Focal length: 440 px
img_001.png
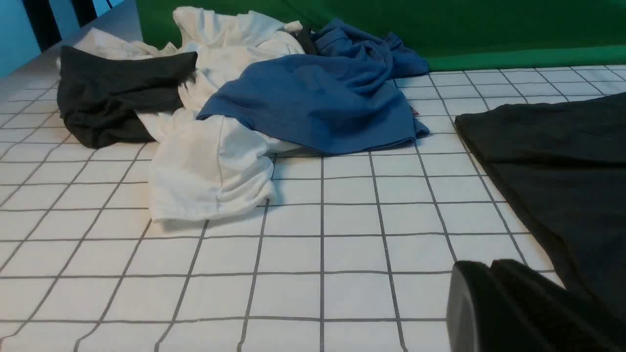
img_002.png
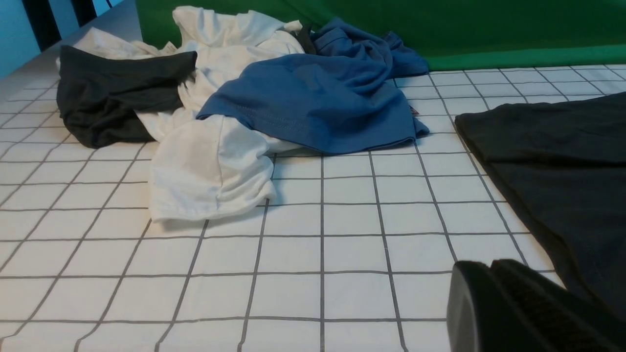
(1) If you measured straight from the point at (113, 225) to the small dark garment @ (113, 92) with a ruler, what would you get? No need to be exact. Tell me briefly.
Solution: About 18cm, straight-line.
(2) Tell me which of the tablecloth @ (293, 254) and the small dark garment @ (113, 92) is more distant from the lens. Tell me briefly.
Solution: The small dark garment.
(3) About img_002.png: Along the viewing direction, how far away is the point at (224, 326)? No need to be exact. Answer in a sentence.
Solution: I'd estimate 28cm.
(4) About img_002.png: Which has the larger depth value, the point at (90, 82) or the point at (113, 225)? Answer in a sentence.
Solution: The point at (90, 82) lies farther out.
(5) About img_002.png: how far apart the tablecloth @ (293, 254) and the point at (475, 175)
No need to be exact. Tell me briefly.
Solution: Straight line: 19cm.
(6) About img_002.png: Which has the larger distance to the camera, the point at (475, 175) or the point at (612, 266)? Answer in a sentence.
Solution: The farther one is the point at (475, 175).
